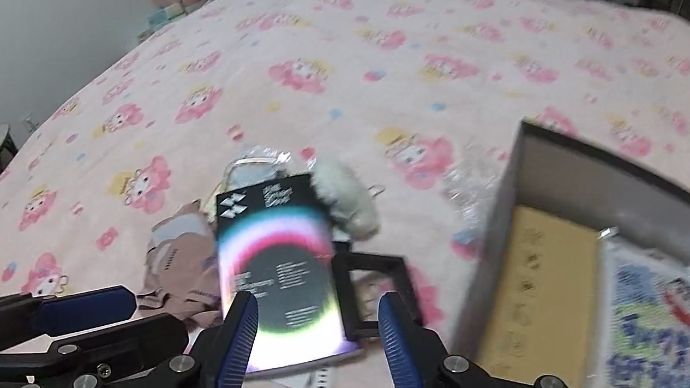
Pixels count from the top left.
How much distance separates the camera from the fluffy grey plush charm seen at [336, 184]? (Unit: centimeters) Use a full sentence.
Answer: From where the picture was taken, the fluffy grey plush charm seen at [336, 184] is about 31.0 cm away.
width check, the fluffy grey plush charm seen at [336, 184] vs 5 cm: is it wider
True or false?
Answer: False
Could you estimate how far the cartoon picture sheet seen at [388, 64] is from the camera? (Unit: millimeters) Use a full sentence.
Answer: The camera is separated from the cartoon picture sheet seen at [388, 64] by 491 mm.
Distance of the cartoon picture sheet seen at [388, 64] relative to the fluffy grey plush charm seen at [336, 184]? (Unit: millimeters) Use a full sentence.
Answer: The distance of the fluffy grey plush charm seen at [336, 184] from the cartoon picture sheet seen at [388, 64] is about 294 mm.
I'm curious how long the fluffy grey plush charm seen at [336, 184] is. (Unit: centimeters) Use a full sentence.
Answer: Lengthwise, the fluffy grey plush charm seen at [336, 184] comes in at around 9.1 cm.
